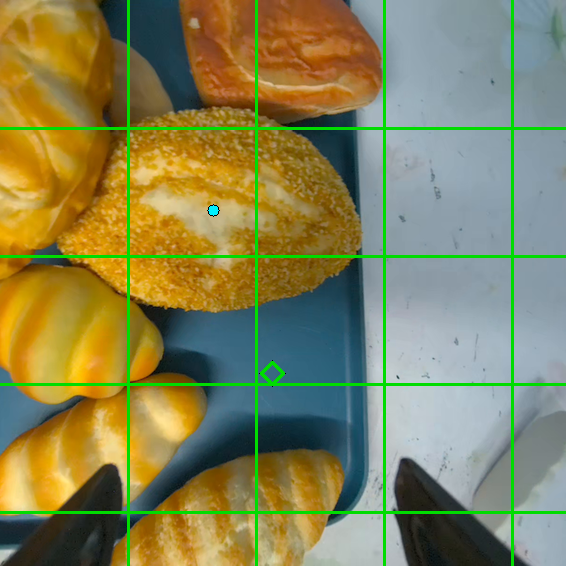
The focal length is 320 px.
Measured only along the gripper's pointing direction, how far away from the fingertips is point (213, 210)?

approximately 84 millimeters

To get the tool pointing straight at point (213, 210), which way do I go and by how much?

left by 16 millimeters, then up by 55 millimeters

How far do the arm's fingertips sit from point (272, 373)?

approximately 122 millimeters

